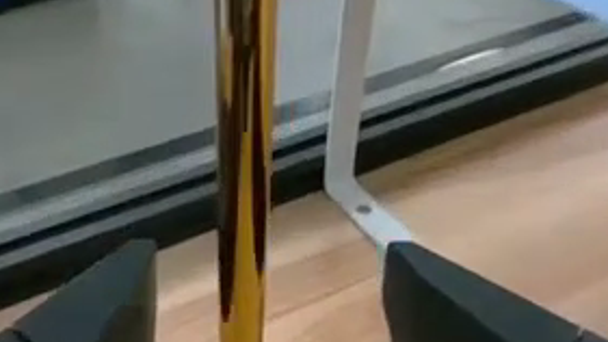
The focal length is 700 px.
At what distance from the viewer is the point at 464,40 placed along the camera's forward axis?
2.286 meters

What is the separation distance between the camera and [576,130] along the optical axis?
0.370m

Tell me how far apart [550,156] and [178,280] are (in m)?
0.191

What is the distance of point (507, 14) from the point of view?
2464 mm

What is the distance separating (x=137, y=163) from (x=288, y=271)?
4.835 ft

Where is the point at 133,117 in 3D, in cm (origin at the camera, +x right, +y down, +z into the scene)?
(-46.3, -14.3, 184.3)

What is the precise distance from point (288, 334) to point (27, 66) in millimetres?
2000

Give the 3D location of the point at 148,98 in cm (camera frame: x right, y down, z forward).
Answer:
(-44.1, -20.4, 192.6)

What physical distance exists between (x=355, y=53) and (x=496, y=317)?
0.672 ft

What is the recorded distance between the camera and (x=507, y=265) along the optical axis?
0.944ft

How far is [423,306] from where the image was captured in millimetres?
95

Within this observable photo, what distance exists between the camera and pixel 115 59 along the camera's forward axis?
208.2 cm

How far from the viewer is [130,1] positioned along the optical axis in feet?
7.904

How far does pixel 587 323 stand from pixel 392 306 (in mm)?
186

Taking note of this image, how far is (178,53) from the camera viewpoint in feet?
7.028

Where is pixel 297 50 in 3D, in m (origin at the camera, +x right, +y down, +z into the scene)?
(-0.028, -0.374, 2.185)

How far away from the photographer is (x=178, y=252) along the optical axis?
27.6 cm

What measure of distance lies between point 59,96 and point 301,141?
1746 millimetres
